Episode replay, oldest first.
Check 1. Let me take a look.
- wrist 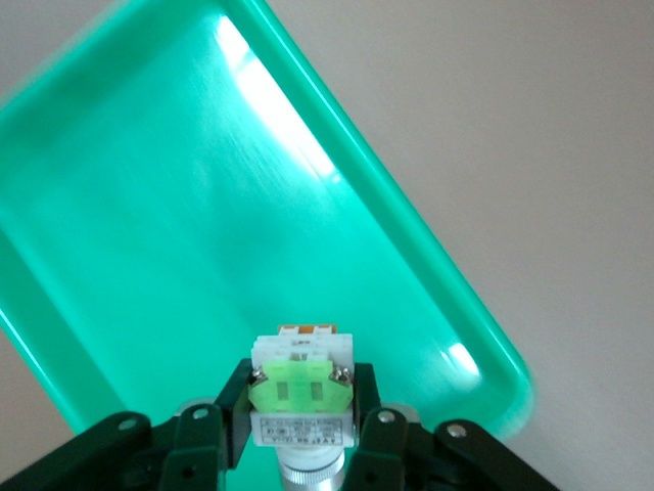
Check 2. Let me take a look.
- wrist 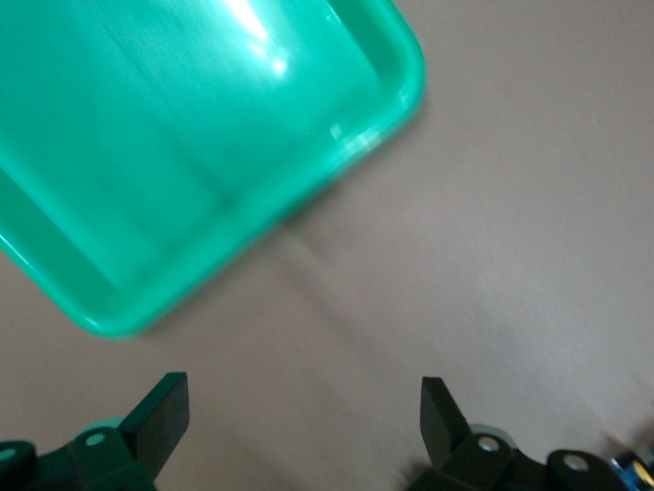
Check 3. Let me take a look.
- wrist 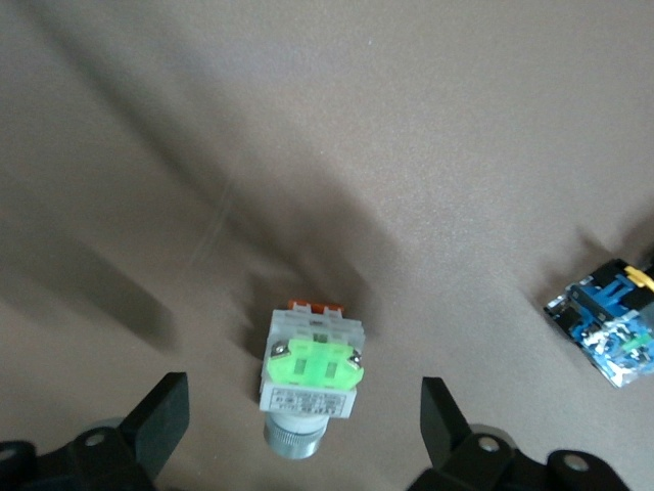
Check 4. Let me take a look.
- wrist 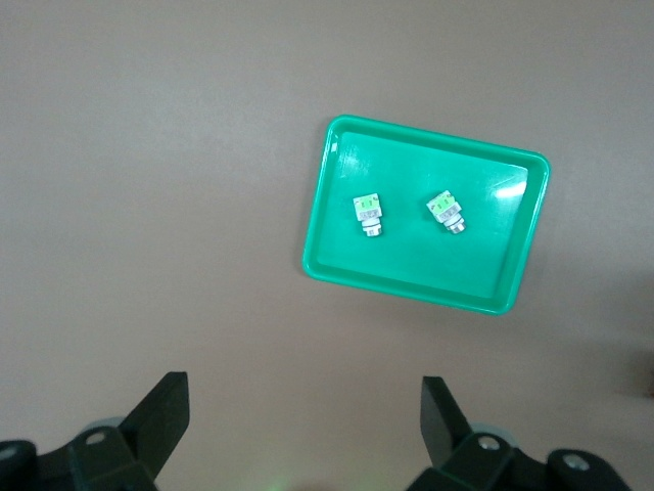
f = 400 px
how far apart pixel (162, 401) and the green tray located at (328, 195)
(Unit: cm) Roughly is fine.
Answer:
51 cm.
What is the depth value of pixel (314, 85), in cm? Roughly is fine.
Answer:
60 cm.
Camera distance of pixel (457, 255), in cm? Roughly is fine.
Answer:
63 cm.
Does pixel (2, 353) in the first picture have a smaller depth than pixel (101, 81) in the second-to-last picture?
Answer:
Nope.
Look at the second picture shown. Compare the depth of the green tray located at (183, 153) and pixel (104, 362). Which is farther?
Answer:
Pixel (104, 362).
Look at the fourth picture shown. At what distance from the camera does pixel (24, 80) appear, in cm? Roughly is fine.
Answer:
62 cm.
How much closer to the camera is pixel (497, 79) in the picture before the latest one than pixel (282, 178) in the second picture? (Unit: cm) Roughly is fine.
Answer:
9 cm.
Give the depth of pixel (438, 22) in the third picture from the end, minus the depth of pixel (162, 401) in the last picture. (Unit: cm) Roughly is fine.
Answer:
8 cm.
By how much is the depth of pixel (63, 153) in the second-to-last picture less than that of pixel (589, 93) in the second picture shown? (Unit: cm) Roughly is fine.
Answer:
9 cm.
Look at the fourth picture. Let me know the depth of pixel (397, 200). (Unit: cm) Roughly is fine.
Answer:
62 cm.
